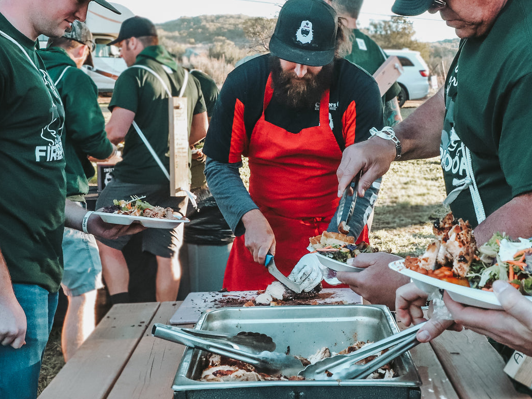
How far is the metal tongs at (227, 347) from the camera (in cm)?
128.5
